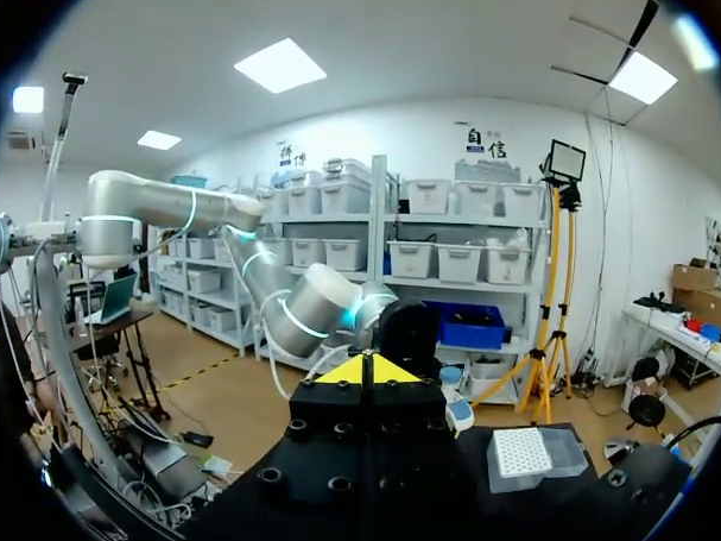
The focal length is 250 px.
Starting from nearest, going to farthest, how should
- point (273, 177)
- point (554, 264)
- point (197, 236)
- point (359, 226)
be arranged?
1. point (554, 264)
2. point (359, 226)
3. point (273, 177)
4. point (197, 236)

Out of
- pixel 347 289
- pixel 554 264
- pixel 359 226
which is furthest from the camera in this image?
pixel 359 226

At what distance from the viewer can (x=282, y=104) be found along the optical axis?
2.15 m

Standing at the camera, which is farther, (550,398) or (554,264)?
(550,398)

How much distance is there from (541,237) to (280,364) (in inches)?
99.05

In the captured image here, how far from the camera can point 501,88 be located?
1.51 metres

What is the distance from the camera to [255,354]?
7.423ft

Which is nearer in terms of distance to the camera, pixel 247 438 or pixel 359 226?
pixel 247 438

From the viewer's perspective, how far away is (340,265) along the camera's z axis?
1.86 m

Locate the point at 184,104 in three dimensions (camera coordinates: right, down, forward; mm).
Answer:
(-1966, -1806, 1780)

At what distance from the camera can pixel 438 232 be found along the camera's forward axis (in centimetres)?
193.3

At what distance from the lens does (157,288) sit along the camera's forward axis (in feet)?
10.38

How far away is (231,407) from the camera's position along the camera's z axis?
1460mm

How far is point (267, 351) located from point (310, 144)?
2179 mm

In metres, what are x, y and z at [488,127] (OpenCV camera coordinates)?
(1.140, -1.277, 1.767)

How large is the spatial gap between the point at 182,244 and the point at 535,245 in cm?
380.7

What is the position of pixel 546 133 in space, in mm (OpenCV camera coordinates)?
(1687, -1241, 1552)

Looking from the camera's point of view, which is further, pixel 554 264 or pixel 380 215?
pixel 380 215

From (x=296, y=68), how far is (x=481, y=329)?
239.7 cm

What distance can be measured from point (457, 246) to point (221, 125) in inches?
123.15

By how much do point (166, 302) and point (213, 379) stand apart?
217.6 centimetres

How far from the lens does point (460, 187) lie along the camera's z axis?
1.47 m

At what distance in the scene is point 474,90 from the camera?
1677 mm
